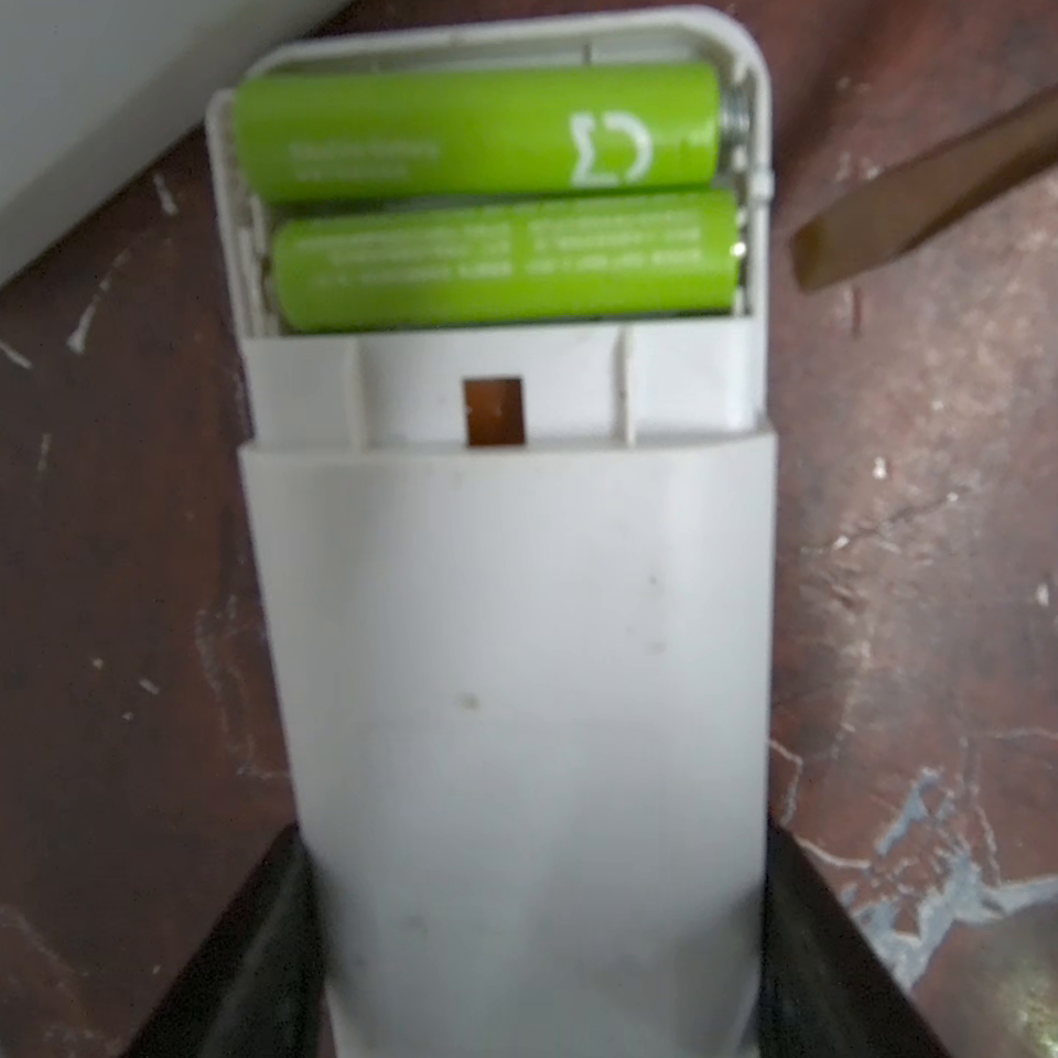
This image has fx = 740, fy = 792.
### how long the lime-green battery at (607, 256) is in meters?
The longest visible dimension of the lime-green battery at (607, 256) is 0.043 metres.

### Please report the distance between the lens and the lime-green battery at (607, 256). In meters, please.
The lime-green battery at (607, 256) lies at roughly 0.066 metres from the camera.

